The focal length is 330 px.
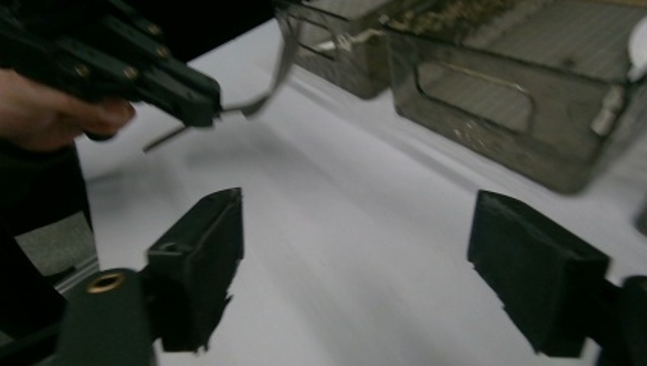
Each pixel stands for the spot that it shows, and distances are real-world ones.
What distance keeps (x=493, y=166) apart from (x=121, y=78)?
234mm

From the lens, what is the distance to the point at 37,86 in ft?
0.625

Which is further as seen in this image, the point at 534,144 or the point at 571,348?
the point at 534,144

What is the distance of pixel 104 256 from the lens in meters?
0.262

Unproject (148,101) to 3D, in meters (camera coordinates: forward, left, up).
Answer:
(0.193, 0.102, 0.048)

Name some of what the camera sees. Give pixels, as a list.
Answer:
- fork (280, 80)

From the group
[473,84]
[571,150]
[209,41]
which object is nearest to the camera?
[571,150]

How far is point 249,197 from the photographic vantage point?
0.264 meters

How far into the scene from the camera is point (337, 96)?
327 mm

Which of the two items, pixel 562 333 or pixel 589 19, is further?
pixel 589 19

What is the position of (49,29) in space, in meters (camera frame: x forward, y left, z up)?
(0.185, 0.153, 0.086)

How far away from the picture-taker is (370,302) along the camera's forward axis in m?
0.182

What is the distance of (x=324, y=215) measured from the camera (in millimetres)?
231

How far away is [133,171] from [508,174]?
33.4 centimetres

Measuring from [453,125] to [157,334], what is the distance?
220mm

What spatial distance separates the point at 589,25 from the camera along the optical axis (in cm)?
29.7

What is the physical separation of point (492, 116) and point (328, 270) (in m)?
0.168

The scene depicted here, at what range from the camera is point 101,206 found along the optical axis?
12.18 inches
